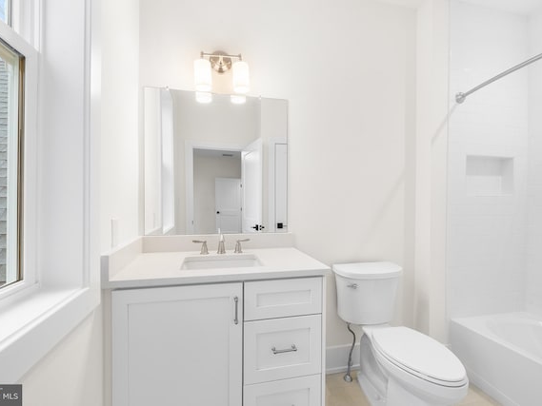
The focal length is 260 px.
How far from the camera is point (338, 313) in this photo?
5.77ft

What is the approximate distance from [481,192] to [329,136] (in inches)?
51.1

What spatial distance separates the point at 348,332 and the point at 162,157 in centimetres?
176

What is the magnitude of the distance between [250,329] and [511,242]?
2171 mm

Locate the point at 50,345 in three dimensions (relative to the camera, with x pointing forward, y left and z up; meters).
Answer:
(0.64, 0.55, -0.36)

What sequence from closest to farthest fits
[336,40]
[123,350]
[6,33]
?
[6,33] → [123,350] → [336,40]

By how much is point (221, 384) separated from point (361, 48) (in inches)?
88.1

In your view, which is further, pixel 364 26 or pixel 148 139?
pixel 364 26

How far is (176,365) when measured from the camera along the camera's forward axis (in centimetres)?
111

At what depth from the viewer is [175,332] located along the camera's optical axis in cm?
111

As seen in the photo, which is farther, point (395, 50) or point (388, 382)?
point (395, 50)

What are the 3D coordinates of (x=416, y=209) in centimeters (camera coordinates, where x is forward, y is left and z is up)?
(202, -109, -5)

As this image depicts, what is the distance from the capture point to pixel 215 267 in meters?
1.50

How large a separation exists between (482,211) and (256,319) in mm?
1923

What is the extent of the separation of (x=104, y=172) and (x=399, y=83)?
2.03m

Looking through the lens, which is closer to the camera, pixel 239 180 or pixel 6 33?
pixel 6 33

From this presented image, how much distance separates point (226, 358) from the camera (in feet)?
3.81

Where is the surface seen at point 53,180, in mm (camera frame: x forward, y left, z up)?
(802, 683, 72)

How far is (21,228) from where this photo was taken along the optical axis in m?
0.74

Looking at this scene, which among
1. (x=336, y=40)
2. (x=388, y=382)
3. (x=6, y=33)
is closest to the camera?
(x=6, y=33)

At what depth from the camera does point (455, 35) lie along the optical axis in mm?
1993

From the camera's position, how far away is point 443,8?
1921mm

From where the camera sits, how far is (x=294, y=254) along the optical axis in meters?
1.59
